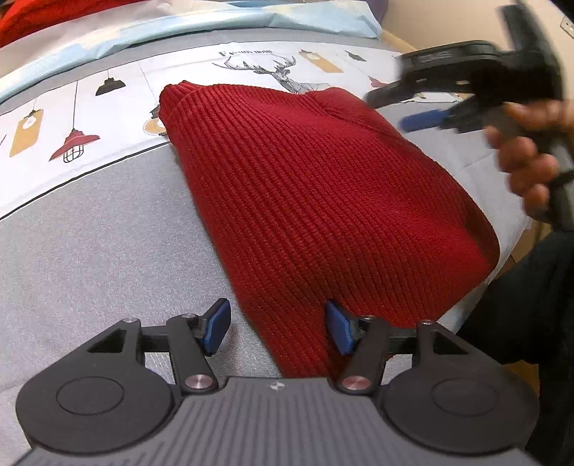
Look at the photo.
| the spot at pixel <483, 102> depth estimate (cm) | 17 |
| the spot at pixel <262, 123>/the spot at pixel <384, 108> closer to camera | spot at pixel <262, 123> |
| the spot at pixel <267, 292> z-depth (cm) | 16 |
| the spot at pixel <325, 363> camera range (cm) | 15 |
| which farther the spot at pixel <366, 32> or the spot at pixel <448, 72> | spot at pixel <366, 32> |
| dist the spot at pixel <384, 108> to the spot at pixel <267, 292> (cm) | 46 |
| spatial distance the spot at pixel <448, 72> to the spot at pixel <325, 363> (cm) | 22 |
